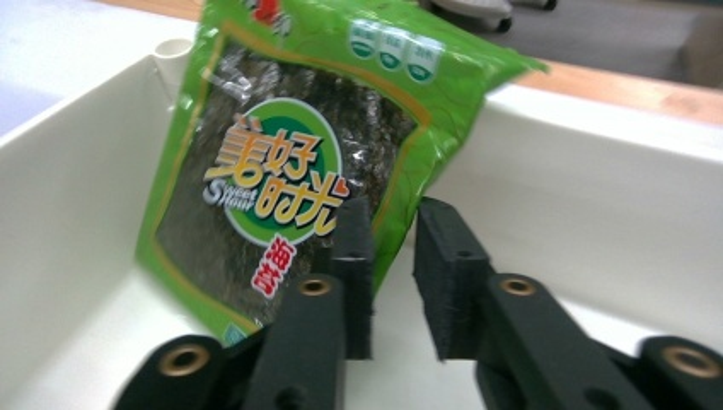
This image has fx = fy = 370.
From the camera, how far is the spot at 312,103?
1) 6.2 centimetres
2) 3.0 centimetres
3) 12.9 centimetres
Answer: 3
From the camera, how far is the spot at 667,48?
1) 265.4 centimetres
2) 147.1 centimetres
Answer: 2
From the camera, how far is the spot at 377,178?
1) 15.1 centimetres
2) 10.4 centimetres
Answer: 2
From the camera, how far is the spot at 74,380?
1) 8.1 centimetres
2) 4.5 centimetres
3) 14.4 centimetres
Answer: 3
From the camera, how far is the spot at 104,292?
1) 16.3 centimetres
2) 9.1 centimetres
Answer: 1
From the camera, how far is the spot at 650,188?
1) 23.8 centimetres
2) 12.0 centimetres
Answer: 2
How far is the spot at 77,149 from me, looking through this camera?
1) 27.2 centimetres
2) 13.6 centimetres
3) 54.6 centimetres
Answer: 2
Judging from the image, how far is the spot at 667,48 from the spot at 74,380?
1) 200.8 centimetres
2) 42.5 centimetres
3) 92.3 centimetres
Answer: 1
